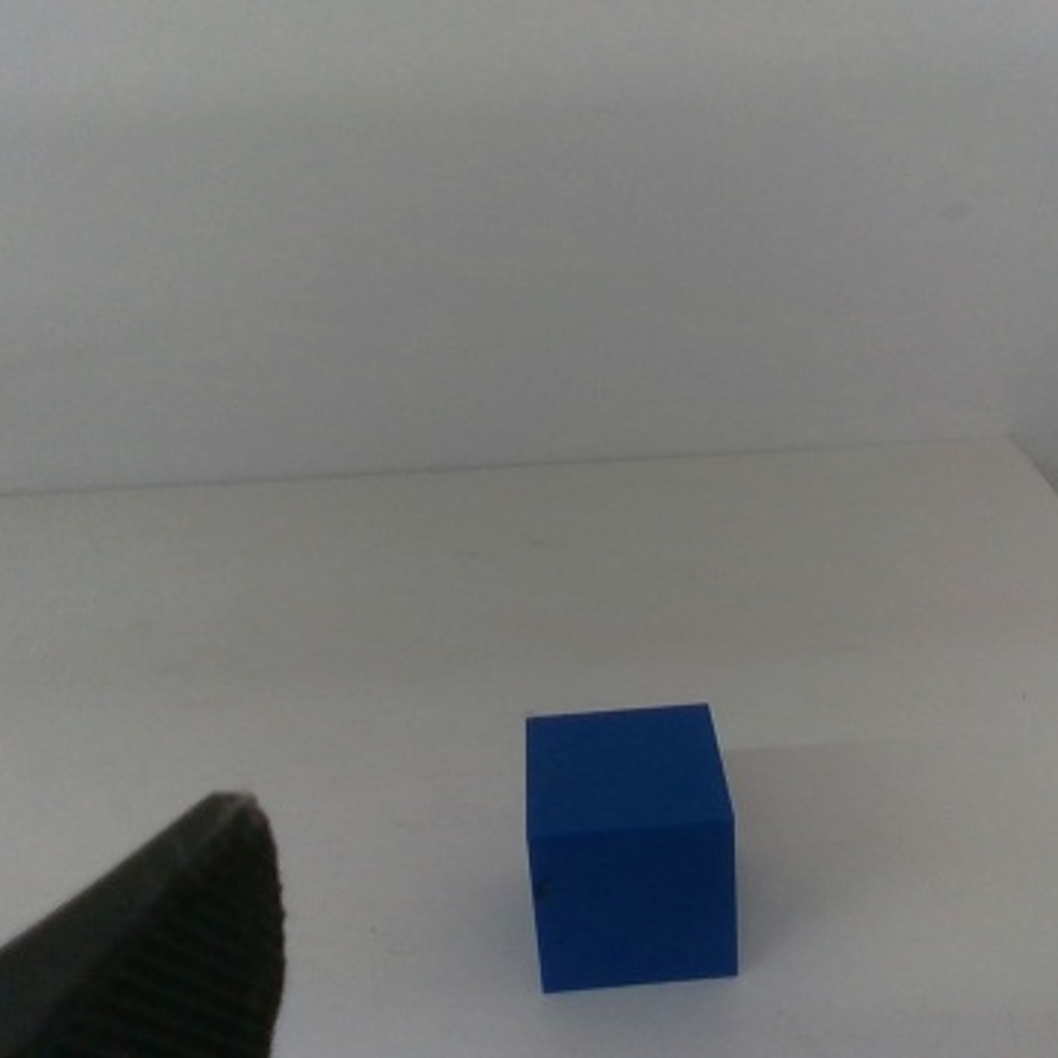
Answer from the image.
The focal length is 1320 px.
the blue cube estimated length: 6.9 centimetres
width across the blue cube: 4.8 centimetres
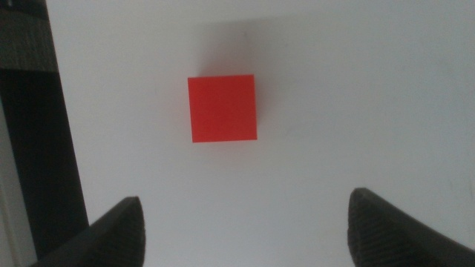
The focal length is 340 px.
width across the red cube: 4.8 centimetres
